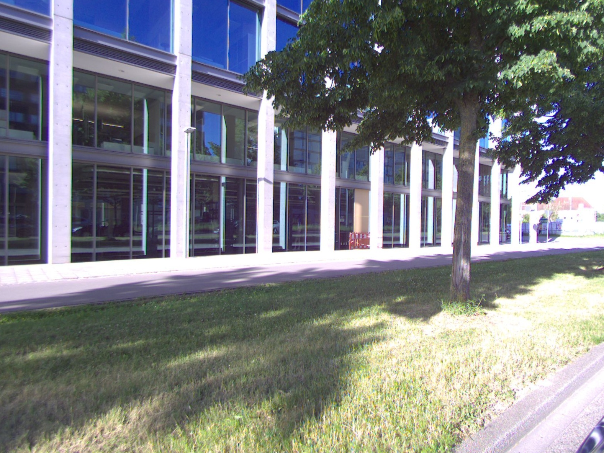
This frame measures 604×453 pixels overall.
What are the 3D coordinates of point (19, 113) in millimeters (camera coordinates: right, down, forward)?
(-9268, -3556, 12786)

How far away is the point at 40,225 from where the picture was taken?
1451 cm

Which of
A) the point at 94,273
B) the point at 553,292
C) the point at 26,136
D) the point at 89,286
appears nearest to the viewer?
the point at 553,292

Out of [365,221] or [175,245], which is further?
[365,221]

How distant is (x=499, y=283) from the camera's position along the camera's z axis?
928 cm

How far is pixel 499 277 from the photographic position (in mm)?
10280

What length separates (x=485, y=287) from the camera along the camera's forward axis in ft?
28.4

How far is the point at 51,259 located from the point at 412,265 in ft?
38.0

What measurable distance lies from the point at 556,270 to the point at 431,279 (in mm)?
5425

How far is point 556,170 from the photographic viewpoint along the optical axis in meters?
13.0

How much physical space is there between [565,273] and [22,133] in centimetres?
1794

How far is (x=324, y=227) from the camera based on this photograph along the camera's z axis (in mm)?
18909

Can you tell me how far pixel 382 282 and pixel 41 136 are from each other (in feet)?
40.3

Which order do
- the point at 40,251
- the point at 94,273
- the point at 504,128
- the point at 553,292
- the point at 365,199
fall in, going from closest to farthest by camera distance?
the point at 553,292 < the point at 94,273 < the point at 40,251 < the point at 504,128 < the point at 365,199

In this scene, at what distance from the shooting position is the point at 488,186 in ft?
108

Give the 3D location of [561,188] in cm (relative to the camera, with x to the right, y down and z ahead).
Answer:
(968, -134, 1383)

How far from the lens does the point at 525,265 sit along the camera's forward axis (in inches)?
529

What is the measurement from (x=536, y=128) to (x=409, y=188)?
40.4ft

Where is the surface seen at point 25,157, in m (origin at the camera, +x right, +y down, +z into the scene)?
(-9.15, -2.20, 12.94)

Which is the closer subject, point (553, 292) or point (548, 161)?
point (553, 292)

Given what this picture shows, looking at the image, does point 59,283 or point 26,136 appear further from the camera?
point 26,136

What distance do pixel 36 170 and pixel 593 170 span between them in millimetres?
20503

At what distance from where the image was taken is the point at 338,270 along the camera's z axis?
11690 mm
